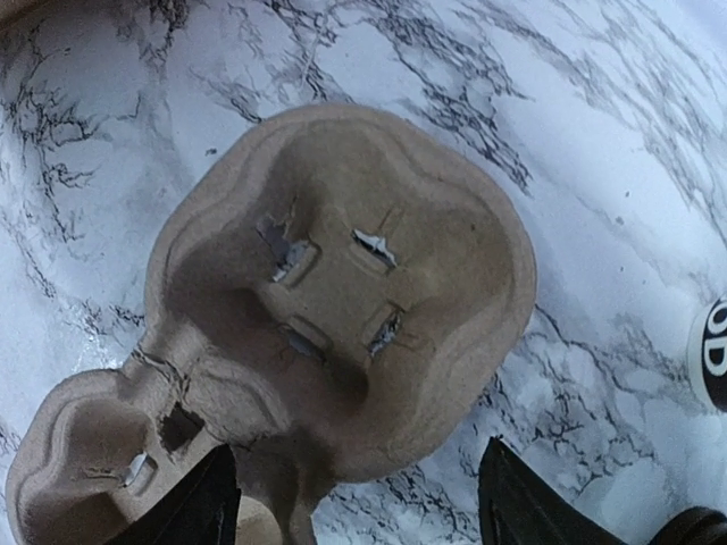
Input: Which one is farther, camera-wise: the surface at [19, 274] or the surface at [153, 510]?
Output: The surface at [19, 274].
Input: Checking: how far is the surface at [223, 376] from my camera right now? In centimetres, please.
Output: 10.3 cm.
Input: distance camera the surface at [49, 319]
In centimetres, please.
Output: 14.0 cm.
